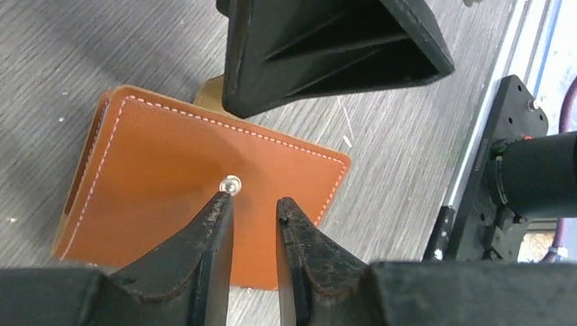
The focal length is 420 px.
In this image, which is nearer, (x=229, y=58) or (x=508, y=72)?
(x=229, y=58)

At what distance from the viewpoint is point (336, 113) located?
0.264 metres

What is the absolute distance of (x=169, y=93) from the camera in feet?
0.657

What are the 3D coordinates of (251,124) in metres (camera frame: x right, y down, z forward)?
(-0.014, -0.014, 0.150)

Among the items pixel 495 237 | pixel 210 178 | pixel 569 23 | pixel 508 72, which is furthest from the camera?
pixel 569 23

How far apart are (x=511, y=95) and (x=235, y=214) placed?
31.5 centimetres

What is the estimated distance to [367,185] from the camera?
27.1 cm

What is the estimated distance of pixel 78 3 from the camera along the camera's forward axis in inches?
7.08

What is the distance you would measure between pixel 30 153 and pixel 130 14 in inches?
3.16

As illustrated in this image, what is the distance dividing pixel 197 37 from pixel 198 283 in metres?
0.169

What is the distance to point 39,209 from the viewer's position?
0.160 metres

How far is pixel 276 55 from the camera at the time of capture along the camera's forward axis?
0.419 feet

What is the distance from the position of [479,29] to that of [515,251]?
194 mm

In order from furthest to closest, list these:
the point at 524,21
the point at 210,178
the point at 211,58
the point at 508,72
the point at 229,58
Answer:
the point at 524,21 > the point at 508,72 > the point at 211,58 > the point at 210,178 > the point at 229,58

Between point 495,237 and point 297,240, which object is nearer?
point 297,240

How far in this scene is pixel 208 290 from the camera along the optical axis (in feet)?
0.254

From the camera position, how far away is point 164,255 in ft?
0.289

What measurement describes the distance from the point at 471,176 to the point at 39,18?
0.307m

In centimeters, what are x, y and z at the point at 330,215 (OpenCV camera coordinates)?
(2.4, 3.1, 25.0)

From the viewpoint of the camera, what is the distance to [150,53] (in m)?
0.197

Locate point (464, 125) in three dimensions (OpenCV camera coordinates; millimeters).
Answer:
(141, -30, 345)

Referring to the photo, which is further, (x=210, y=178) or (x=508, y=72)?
(x=508, y=72)

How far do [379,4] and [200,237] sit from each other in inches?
2.98
